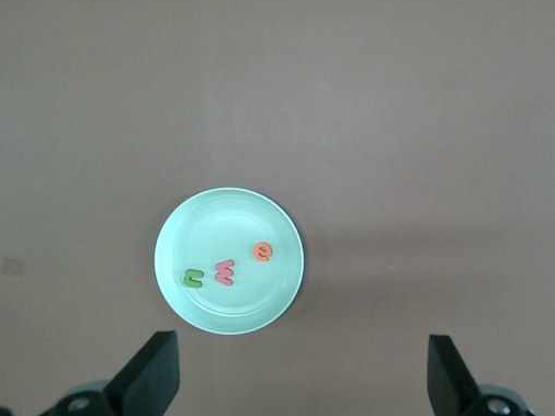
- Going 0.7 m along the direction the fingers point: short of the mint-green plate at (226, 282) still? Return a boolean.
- false
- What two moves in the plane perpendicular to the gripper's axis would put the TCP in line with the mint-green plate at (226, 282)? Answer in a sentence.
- It's 0.13 m to the left and 0.12 m down in the gripper's frame.
